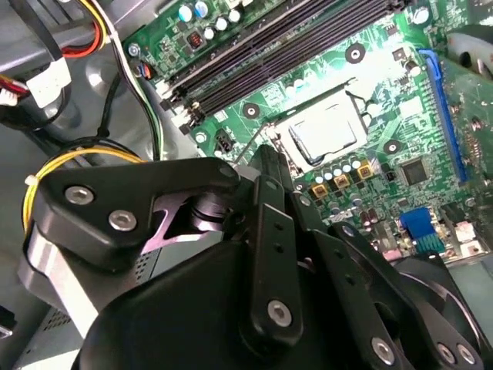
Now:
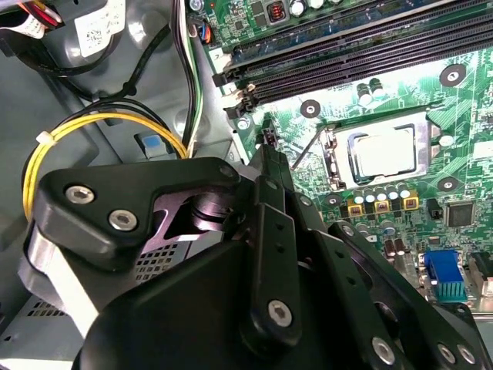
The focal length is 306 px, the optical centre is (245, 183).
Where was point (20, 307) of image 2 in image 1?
[37, 327]
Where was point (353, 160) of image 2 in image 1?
[301, 146]
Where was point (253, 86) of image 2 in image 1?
[197, 104]
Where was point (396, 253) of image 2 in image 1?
[370, 221]
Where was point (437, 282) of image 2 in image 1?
[415, 240]
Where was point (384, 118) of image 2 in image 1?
[313, 102]
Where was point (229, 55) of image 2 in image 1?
[167, 83]
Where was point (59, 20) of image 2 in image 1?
[26, 88]
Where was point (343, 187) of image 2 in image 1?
[302, 172]
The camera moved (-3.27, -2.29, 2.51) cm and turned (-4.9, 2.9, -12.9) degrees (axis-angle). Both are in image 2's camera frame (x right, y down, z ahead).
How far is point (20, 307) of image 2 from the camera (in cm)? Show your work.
In image 1: (37, 327)
Lens distortion: small
With the camera's turn undone = (37, 327) rotated by (4.9, -2.9, 12.9) degrees = (-4, 250)
Disparity in y = 250 - 307 = -57 px
Pixels from centre = 250 - 183 = 67 px
Depth = (focal length * move down - pixels from centre * move ahead) / disparity = (306 * (-2.29) - 67 * 2.51) / (-57) = (-700.74 - 168.17) / (-57) = -868.91 / (-57) = 15.2 cm
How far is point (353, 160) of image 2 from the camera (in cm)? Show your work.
In image 1: (301, 146)
Lens distortion: small
With the camera's turn undone = (301, 146) rotated by (4.9, -2.9, 12.9) degrees = (296, 132)
Disparity in x = 296 - 353 = -57 px
Pixels from centre = 296 - 245 = 51 px
Depth = (focal length * move right - pixels from centre * move ahead) / disparity = (306 * (-3.27) - 51 * 2.51) / (-57) = (-1000.62 - 128.01) / (-57) = -1128.63 / (-57) = 19.8 cm
